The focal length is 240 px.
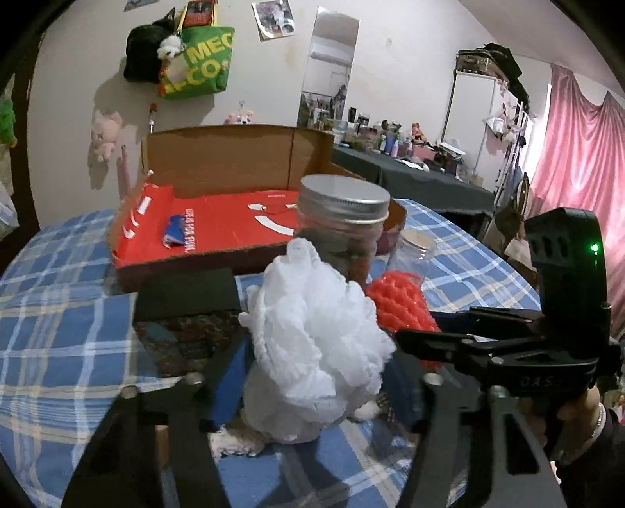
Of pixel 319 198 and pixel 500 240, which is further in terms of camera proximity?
pixel 500 240

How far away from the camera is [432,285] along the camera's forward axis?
0.289 m

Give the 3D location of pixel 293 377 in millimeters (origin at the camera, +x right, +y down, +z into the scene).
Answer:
(-7, 39, 81)

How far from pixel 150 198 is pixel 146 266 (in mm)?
205

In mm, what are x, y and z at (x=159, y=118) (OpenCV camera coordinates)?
(-783, -782, 851)

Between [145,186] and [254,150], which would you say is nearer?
[145,186]

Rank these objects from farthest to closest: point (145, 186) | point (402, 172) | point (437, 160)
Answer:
point (437, 160) > point (402, 172) > point (145, 186)

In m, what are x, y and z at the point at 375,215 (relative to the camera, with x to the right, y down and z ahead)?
(0.035, -0.031, 0.127)

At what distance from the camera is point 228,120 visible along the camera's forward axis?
39.67 inches

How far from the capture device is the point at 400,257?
0.220m

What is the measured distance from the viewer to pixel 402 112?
138.2 cm

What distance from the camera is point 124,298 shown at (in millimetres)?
182

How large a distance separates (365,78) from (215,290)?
1.652 meters

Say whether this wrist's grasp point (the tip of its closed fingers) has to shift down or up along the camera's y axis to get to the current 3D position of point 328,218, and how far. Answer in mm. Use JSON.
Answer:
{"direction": "up", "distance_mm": 63}

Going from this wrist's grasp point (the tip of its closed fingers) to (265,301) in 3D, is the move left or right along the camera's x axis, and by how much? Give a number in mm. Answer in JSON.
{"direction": "left", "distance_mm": 19}

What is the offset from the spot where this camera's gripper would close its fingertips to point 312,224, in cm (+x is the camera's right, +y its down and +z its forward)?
(0.0, -6.1, 0.4)

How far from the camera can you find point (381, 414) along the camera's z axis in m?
0.144

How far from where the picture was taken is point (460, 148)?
4.903 feet

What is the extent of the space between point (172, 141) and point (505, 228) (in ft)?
7.538

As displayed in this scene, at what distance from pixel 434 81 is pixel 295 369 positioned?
7.185 ft

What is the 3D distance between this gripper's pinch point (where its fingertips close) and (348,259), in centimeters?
4.8

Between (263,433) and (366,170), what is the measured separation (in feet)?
3.157

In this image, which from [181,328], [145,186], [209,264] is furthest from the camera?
[145,186]

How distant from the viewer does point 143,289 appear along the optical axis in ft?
0.401

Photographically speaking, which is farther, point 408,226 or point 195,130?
point 408,226

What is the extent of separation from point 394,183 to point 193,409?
974 millimetres

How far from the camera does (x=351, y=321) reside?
0.295 ft
